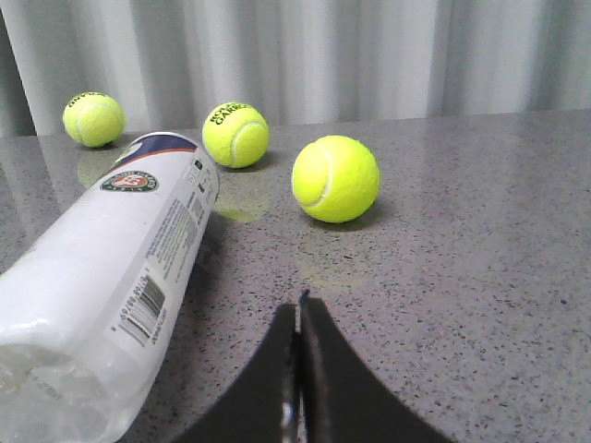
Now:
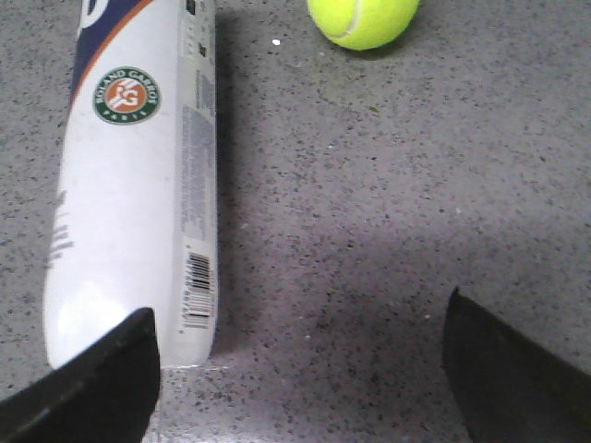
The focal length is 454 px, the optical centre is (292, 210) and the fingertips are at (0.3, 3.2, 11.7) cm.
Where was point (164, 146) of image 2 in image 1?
[150, 208]
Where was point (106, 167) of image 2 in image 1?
[95, 208]
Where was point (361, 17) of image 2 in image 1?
[333, 180]
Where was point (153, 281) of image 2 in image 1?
[102, 275]
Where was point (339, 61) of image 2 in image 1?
[318, 232]
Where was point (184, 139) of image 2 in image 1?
[169, 213]
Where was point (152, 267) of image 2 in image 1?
[107, 264]
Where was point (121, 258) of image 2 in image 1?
[78, 252]
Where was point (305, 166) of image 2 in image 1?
[281, 291]
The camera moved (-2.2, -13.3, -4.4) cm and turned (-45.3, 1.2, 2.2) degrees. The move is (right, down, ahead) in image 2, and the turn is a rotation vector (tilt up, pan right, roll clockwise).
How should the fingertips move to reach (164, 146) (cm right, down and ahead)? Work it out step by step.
Match in image 1: (150, 208)
Lens distortion: small
With the camera's turn undone = (150, 208) rotated by (45.3, -1.2, -2.2) degrees = (67, -245)
Disparity in y = -245 − 146 = -391 px
Pixels from centre = -245 − 210 = -455 px
Depth = (focal length × move down − pixels from centre × move ahead) ÷ disparity = (454 × (-13.3) − (-455) × (-4.4)) ÷ (-391) = (-6038.2 − 2002) ÷ (-391) = -8040.2 ÷ (-391) = 20.6 cm
Right of the camera = (x − centre x) × depth ÷ focal length = (164 − 292) × 20.6 ÷ 454 = -5.8 cm
Down from the camera = (y − centre y) × depth ÷ focal length = (146 − 210) × 20.6 ÷ 454 = -2.9 cm
Offset = (right, down, depth) − fingertips = (-5.8, -2.9, 20.6) − (0.3, 3.2, 11.7) = (-6.1, -6.1, 8.9) cm
Between the fingers? no
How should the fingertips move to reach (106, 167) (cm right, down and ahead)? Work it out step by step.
Match in image 1: (95, 208)
Lens distortion: small
With the camera's turn undone = (95, 208) rotated by (45.3, -1.2, -2.2) degrees = (-12, -242)
Disparity in y = -242 − 167 = -409 px
Pixels from centre = -242 − 210 = -452 px
Depth = (focal length × move down − pixels from centre × move ahead) ÷ disparity = (454 × (-13.3) − (-452) × (-4.4)) ÷ (-409) = (-6038.2 − 1988.8) ÷ (-409) = -8027 ÷ (-409) = 19.6 cm
Right of the camera = (x − centre x) × depth ÷ focal length = (106 − 292) × 19.6 ÷ 454 = -8.0 cm
Down from the camera = (y − centre y) × depth ÷ focal length = (167 − 210) × 19.6 ÷ 454 = -1.9 cm
Offset = (right, down, depth) − fingertips = (-8.0, -1.9, 19.6) − (0.3, 3.2, 11.7) = (-8.3, -5.1, 7.9) cm
Between the fingers? no
